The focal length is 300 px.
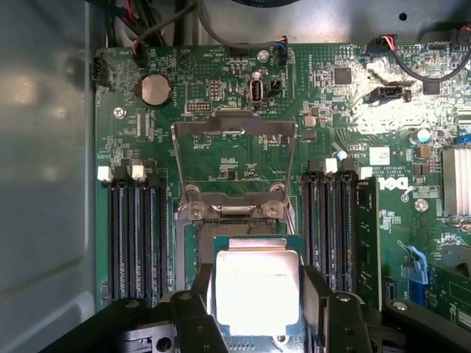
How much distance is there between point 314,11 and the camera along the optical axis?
0.214m

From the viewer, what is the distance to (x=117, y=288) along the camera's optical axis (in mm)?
192

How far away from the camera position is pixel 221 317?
14.0 centimetres

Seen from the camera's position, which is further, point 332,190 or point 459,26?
point 459,26

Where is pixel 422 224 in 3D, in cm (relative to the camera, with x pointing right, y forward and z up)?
(12.2, 19.6, -3.1)

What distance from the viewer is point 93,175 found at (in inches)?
7.75

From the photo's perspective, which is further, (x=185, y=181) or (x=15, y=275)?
(x=185, y=181)

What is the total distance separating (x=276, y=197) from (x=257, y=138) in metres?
0.040

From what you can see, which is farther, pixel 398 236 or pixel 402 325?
pixel 398 236

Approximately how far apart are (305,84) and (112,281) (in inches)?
7.05

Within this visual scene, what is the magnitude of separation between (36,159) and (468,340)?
0.177 m

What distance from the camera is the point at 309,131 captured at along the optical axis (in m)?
0.196

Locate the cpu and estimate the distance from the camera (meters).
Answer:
(258, 287), 0.141 meters

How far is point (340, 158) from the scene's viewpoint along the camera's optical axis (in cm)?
18.8

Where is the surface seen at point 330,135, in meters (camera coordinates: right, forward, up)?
(0.062, 0.198, 0.027)

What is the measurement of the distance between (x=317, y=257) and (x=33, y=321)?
0.156 m

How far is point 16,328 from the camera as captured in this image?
0.420 feet

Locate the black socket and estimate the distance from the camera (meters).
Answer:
(219, 222), 0.191 meters

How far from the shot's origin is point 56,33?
160 millimetres
